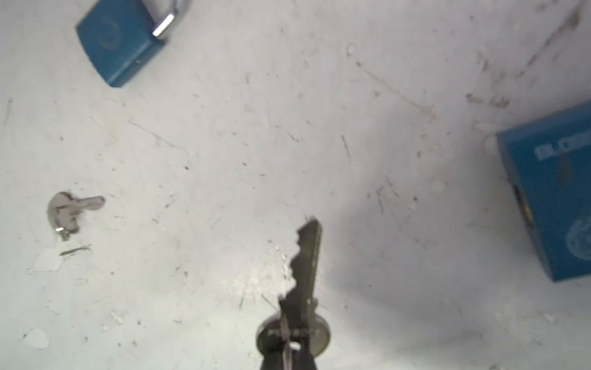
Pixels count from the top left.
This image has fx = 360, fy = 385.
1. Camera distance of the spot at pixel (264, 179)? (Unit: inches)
4.8in
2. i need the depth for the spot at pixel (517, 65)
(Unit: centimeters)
9.4cm
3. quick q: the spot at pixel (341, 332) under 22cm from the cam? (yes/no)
Yes
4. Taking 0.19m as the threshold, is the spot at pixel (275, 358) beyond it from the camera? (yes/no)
No
